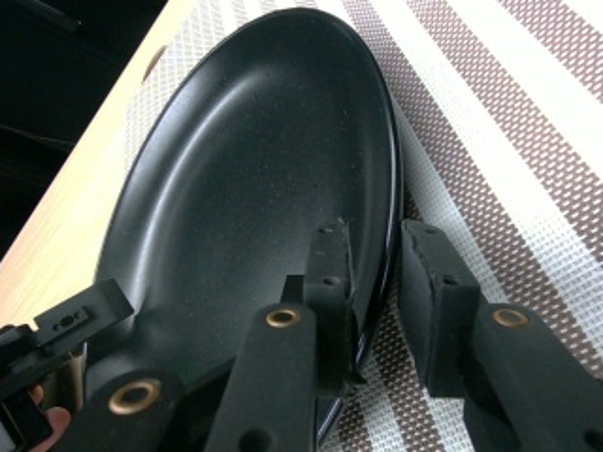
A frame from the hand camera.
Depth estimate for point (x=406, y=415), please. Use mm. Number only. 115
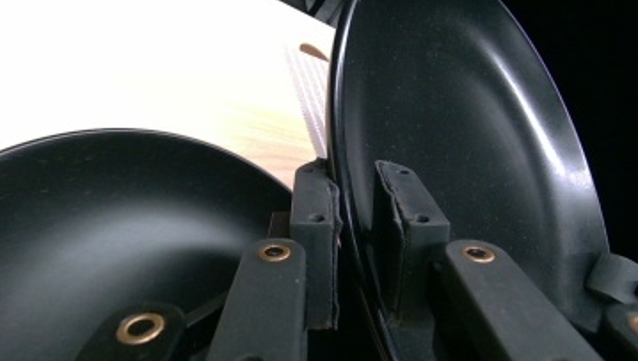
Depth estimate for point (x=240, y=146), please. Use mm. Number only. 278
